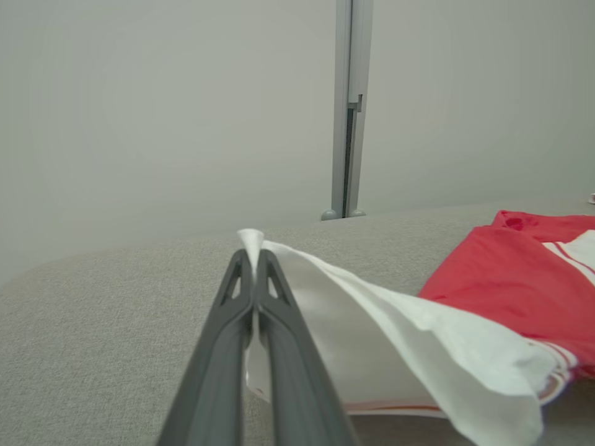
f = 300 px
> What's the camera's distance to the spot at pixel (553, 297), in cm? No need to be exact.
24 centimetres
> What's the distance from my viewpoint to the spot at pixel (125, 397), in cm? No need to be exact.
19 centimetres
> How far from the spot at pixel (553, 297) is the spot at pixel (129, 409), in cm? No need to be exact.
31 centimetres
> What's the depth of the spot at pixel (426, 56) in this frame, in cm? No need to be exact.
64 centimetres
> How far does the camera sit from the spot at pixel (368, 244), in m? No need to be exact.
0.36 metres
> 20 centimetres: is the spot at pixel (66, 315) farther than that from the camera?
yep
